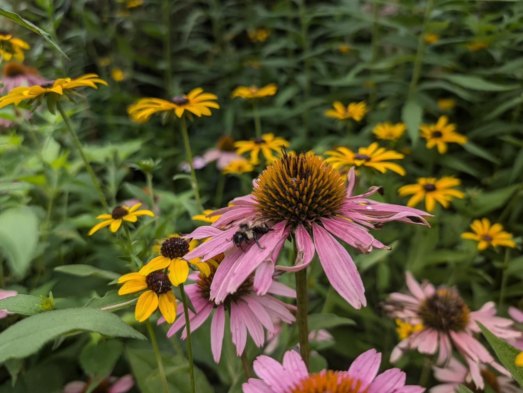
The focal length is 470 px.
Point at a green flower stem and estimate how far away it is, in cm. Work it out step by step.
Location: (82, 155)
Opposite edges: (57, 101), (109, 211)
Size in the image = √((109 − 57)² + (211 − 101)²) = 122 px
Physical size ≈ 6.3 cm
Distance = focal length × physical size / size in the image = 470 × 6.3 / 122 = 24.3 cm
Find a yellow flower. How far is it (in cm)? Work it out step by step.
Location: (174, 105)
Opposite edges: (127, 111), (217, 98)
Size in the image = √((217 − 127)² + (111 − 98)²) = 91 px
Physical size ≈ 5.4 cm
Distance = focal length × physical size / size in the image = 470 × 5.4 / 91 = 27.9 cm
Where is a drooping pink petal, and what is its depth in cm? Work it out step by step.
Location: (339, 268)
Opposite edges: (314, 223), (360, 306)
Size in the image = √((360 − 314)² + (306 − 223)²) = 95 px
Physical size ≈ 3.6 cm
Distance = focal length × physical size / size in the image = 470 × 3.6 / 95 = 17.8 cm
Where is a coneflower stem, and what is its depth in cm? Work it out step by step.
Location: (302, 310)
Opposite edges: (295, 239), (307, 369)
Size in the image = √((307 − 295)² + (369 − 239)²) = 131 px
Physical size ≈ 5.4 cm
Distance = focal length × physical size / size in the image = 470 × 5.4 / 131 = 19.4 cm
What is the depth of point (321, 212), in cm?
20.1
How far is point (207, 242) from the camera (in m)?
0.197
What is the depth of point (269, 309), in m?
0.212
